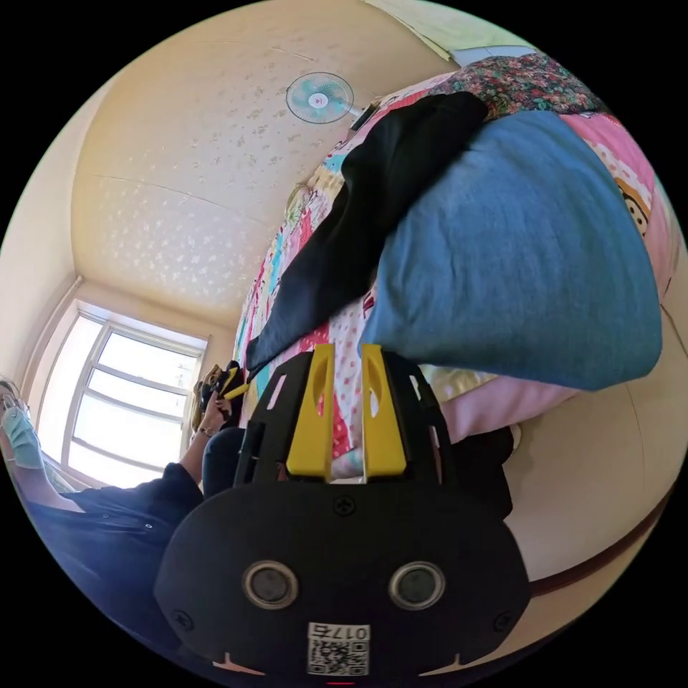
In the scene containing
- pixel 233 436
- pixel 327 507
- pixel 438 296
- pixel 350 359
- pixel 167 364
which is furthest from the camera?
pixel 167 364

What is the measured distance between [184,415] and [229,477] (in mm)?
1736

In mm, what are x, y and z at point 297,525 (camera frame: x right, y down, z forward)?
(-11, 45, 39)

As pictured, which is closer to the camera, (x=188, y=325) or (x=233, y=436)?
(x=233, y=436)

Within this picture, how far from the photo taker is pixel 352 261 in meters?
0.237

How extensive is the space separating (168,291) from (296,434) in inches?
94.68

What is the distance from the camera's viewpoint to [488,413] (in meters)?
0.124

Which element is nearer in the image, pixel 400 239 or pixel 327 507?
pixel 327 507

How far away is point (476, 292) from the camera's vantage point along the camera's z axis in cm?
10.5

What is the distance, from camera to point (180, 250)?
4.202ft

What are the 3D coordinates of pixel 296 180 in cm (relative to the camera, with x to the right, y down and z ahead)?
(-31.1, -115.5, 106.7)

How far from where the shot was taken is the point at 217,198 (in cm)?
103.9

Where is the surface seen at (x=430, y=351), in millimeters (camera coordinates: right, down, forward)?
(57, 0, 123)

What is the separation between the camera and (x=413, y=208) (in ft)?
0.577

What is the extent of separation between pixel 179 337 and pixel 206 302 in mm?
488

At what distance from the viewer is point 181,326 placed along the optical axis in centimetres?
172.9

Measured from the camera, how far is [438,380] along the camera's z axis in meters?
0.142

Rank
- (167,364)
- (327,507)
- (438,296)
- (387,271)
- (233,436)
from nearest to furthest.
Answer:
1. (327,507)
2. (438,296)
3. (387,271)
4. (233,436)
5. (167,364)

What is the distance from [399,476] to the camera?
0.059 m

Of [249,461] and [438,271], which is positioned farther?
[438,271]

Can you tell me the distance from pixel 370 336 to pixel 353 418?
0.288 feet

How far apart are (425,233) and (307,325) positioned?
0.745 feet

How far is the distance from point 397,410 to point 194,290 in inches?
88.42
